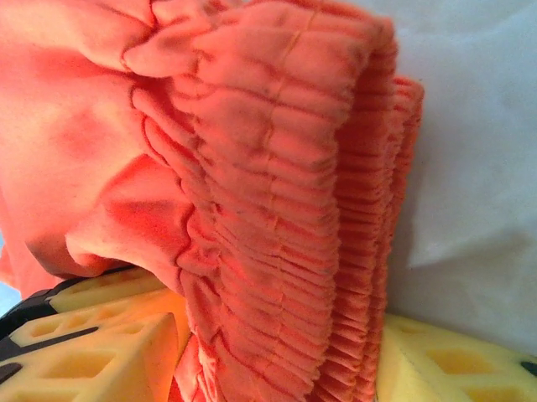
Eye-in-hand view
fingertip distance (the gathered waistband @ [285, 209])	1.7 inches
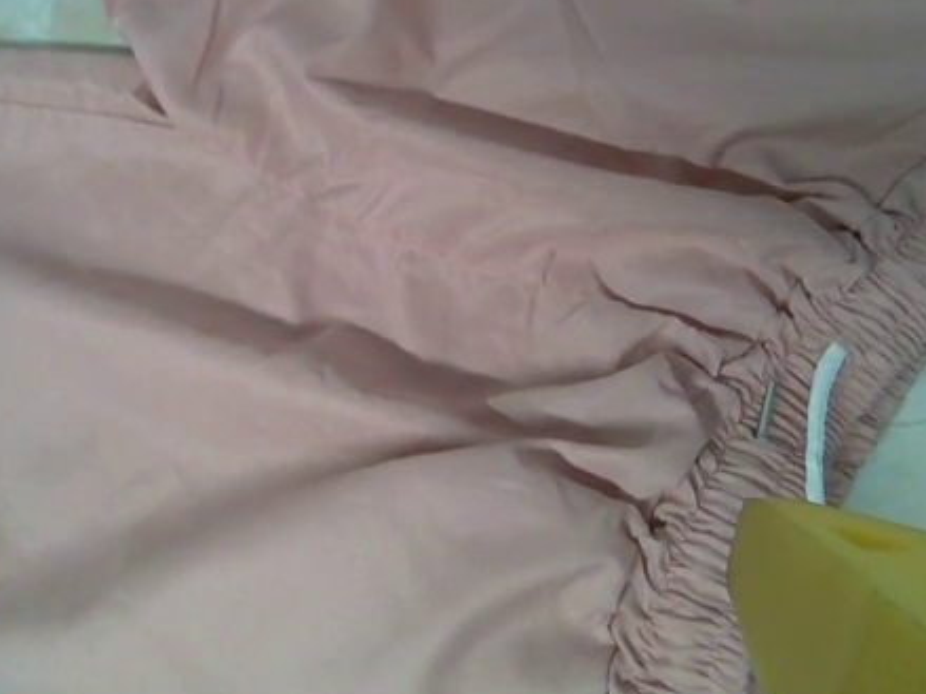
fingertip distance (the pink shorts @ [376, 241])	11.0 inches
